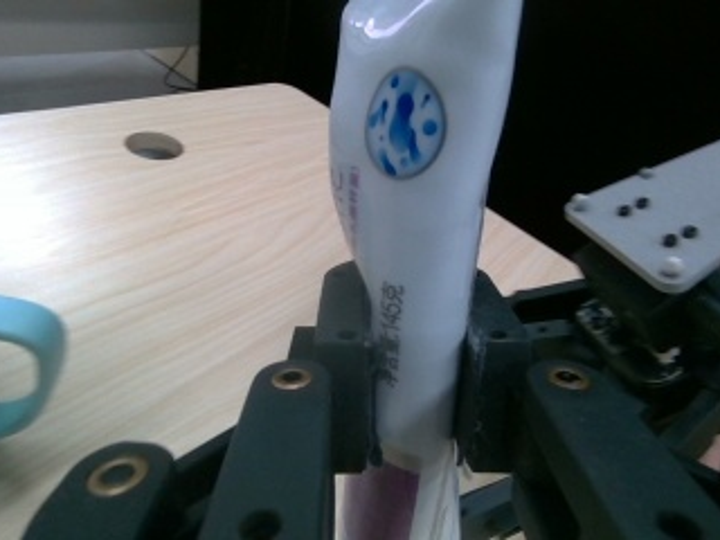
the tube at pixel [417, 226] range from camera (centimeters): 7
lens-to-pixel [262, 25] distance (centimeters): 133
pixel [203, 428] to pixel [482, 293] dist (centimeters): 21
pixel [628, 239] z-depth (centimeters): 18
